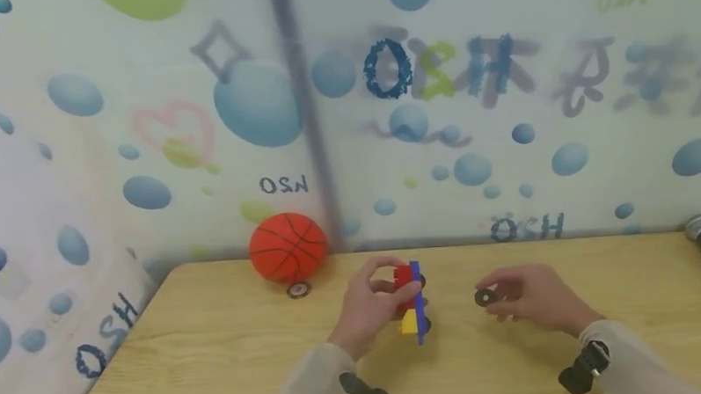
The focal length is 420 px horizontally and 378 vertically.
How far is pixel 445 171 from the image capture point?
65.8 cm

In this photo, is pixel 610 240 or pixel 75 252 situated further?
pixel 610 240

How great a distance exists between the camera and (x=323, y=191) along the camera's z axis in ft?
2.262

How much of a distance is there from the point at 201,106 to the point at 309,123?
14.8 cm

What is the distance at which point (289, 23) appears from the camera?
54.2 centimetres

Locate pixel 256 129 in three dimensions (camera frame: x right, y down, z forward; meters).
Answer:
(-0.132, -0.106, 0.634)

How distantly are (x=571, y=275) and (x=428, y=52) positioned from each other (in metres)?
0.422

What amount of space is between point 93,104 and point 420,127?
0.448 m

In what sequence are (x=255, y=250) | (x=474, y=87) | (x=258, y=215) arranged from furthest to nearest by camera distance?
(x=258, y=215) > (x=255, y=250) > (x=474, y=87)

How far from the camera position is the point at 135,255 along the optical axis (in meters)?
0.739

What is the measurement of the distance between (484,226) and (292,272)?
33.2 cm

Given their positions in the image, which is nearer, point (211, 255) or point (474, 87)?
point (474, 87)

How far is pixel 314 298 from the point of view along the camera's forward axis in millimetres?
656

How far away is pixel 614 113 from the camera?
0.580 meters

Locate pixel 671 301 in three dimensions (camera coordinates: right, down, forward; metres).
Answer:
(0.450, 0.161, 0.527)

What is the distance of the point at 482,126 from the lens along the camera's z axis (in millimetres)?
607

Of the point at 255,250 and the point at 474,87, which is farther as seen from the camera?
the point at 255,250

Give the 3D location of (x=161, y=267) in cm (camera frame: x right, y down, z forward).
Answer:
(-32.9, 14.0, 76.9)

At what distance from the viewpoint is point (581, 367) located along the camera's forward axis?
15.46 inches

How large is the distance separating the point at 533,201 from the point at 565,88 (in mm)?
198

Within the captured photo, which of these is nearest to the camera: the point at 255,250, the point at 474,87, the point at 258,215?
the point at 474,87

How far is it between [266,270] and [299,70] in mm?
319

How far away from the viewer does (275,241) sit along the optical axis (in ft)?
2.088
